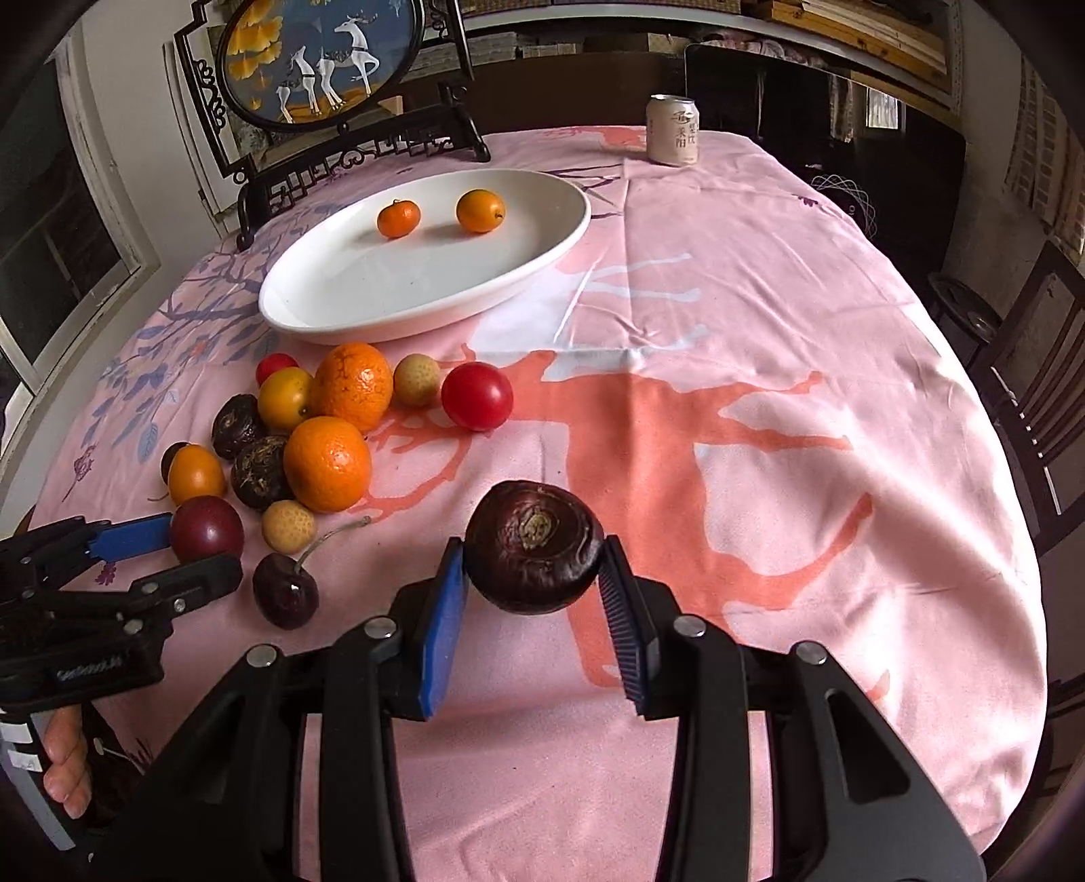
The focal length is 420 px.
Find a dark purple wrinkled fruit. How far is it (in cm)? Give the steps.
Location: (533, 543)
Edge pixels: (465, 537), (599, 560)
Apparent size = sqrt((599 - 465)^2 + (560 - 537)^2) = 136 px
Actual size: about 3.8 cm
Distance from the camera = focal length * actual size / apparent size = 420 * 3.8 / 136 = 11.7 cm
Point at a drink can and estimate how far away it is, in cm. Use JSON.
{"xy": [672, 114], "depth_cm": 35.0}
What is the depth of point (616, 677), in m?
0.119
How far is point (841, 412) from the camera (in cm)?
16.6
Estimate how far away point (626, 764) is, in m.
0.097
